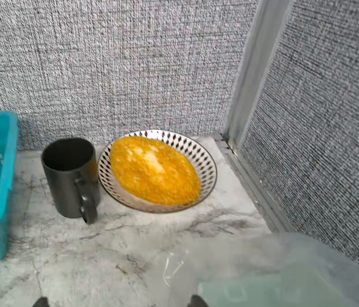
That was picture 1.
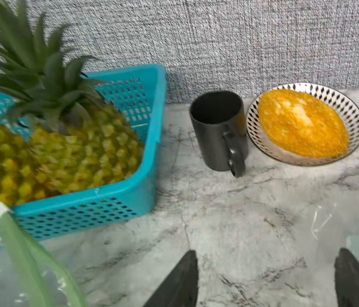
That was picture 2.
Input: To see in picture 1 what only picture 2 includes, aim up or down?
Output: down
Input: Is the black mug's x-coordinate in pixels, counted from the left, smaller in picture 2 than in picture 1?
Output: no
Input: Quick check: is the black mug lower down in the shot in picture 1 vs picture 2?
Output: yes
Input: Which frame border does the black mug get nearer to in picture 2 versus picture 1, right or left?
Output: right
